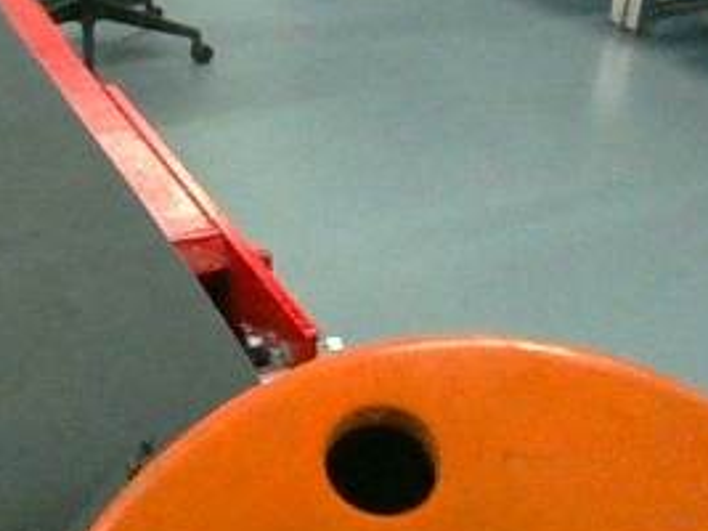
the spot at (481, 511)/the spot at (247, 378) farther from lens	the spot at (247, 378)
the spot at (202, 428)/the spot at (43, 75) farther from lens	the spot at (43, 75)
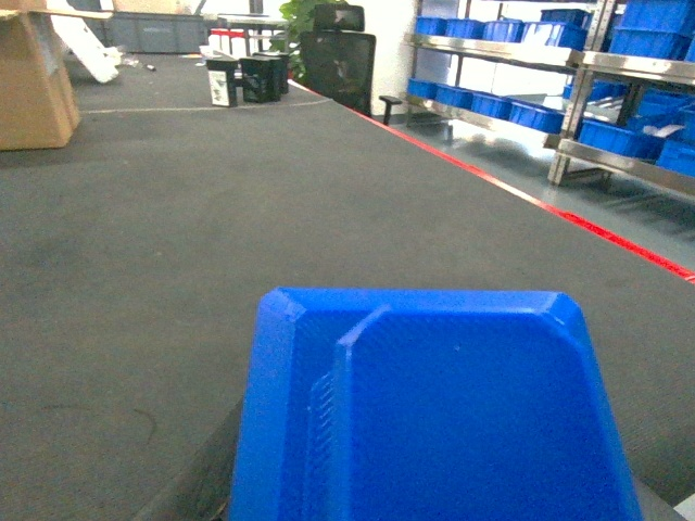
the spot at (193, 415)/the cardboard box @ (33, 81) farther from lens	the cardboard box @ (33, 81)
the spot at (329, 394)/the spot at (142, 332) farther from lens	the spot at (142, 332)
